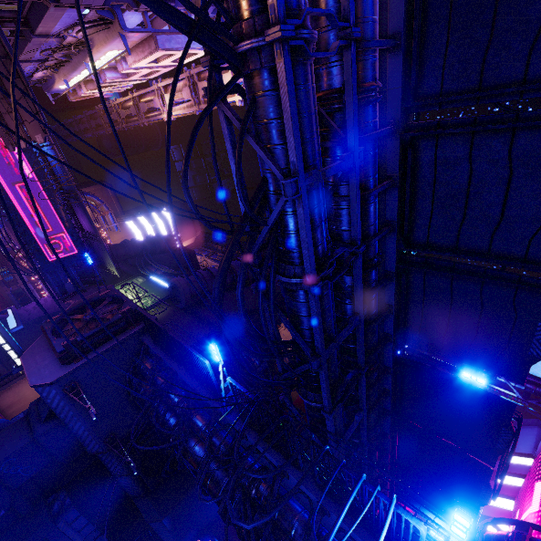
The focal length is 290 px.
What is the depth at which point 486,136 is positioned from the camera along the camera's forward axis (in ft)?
24.3

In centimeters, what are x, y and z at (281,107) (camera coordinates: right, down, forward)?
(22, -322, 570)

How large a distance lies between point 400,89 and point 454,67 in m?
1.28

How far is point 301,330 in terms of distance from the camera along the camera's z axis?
8633 millimetres

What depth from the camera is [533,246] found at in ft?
25.6

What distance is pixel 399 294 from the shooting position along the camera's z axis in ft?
36.7

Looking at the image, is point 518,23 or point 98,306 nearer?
point 518,23

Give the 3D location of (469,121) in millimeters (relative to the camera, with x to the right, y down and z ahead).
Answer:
(5198, -3887, 7499)

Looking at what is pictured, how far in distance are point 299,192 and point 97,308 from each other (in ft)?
53.1

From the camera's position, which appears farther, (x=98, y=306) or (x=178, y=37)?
(x=98, y=306)

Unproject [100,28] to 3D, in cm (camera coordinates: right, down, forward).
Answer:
(-752, -1074, 1294)

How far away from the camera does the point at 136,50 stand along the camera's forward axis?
46.7ft

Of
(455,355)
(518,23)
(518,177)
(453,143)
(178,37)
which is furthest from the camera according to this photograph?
(178,37)

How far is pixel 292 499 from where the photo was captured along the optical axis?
9.46 metres

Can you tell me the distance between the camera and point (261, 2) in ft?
16.2

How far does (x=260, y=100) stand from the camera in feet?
18.9

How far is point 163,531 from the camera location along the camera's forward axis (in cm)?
2180

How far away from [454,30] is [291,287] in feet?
24.2

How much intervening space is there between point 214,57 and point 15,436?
19.8 metres

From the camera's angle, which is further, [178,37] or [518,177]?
[178,37]

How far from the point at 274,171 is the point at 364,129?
3.41 meters

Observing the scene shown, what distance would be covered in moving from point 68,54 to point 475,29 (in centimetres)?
1858

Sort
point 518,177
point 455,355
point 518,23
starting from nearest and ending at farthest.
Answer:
point 518,23 < point 518,177 < point 455,355
